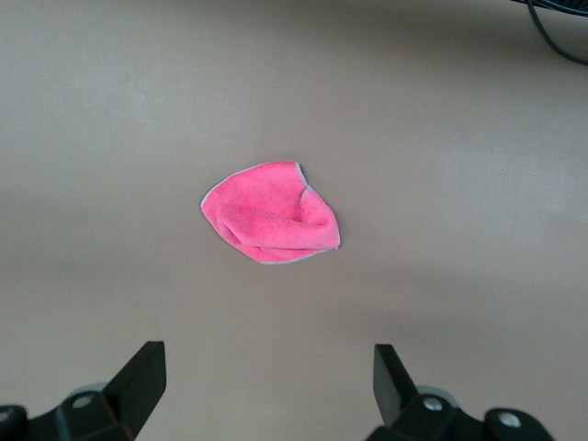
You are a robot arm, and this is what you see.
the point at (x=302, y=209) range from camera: 55.2 cm
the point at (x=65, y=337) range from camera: 58.8 cm
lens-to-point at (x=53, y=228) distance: 56.3 cm
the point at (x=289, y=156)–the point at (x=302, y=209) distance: 8.4 cm
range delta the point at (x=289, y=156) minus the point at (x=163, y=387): 39.5 cm
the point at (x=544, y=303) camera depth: 57.5 cm
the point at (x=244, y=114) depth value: 53.8 cm
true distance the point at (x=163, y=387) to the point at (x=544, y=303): 63.0 cm
